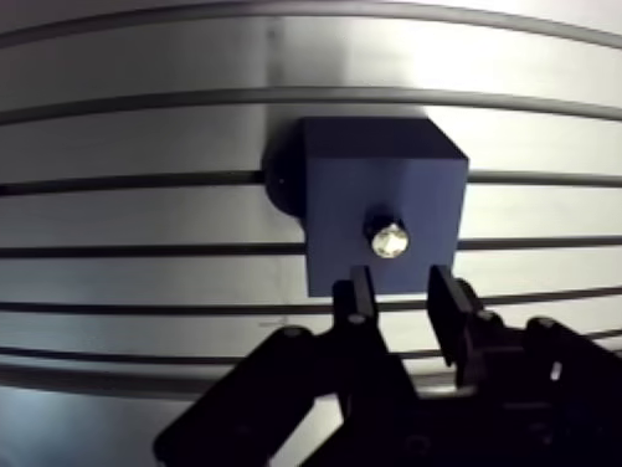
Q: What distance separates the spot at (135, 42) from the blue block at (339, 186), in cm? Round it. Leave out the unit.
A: 14
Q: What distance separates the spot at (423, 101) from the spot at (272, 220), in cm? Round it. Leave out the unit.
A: 12
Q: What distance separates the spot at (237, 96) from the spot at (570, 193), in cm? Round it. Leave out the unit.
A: 23
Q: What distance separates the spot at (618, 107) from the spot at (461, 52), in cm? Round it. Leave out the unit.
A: 12
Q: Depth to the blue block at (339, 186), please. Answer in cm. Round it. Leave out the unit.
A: 21
